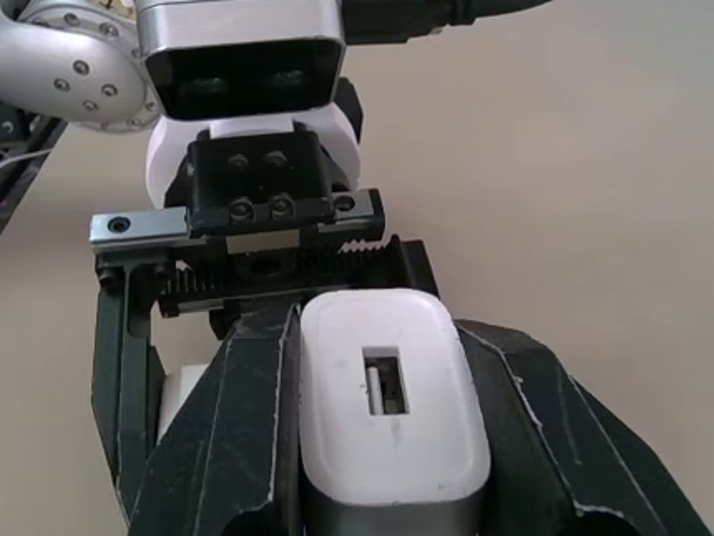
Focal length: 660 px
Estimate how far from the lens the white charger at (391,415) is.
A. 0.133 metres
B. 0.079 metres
B
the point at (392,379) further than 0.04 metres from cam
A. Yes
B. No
A
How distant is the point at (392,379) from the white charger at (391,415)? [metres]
0.006 metres
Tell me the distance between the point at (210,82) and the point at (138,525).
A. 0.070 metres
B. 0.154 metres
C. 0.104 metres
C
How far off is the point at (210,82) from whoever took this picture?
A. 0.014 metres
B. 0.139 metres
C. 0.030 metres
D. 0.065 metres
B
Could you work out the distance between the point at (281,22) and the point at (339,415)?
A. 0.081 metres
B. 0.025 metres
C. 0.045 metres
A
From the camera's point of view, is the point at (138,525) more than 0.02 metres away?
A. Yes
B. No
A
